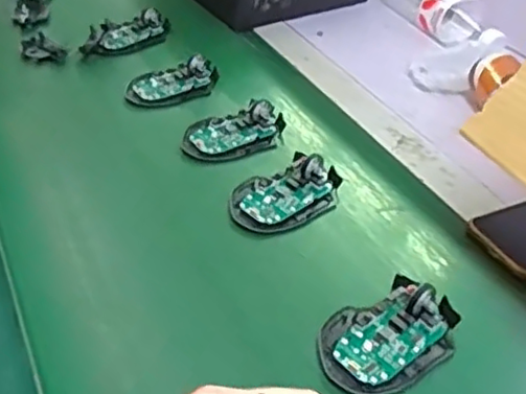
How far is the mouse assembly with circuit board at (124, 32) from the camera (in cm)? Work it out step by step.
Endpoints: (78, 48), (169, 23)
True span ≈ 12.6 cm
Apparent span = √((169 - 78)² + (48 - 23)²) = 94 px
Focal length ≈ 660 px
Distance = focal length × true span / apparent span = 660 × 12.6 / 94 = 88.5 cm
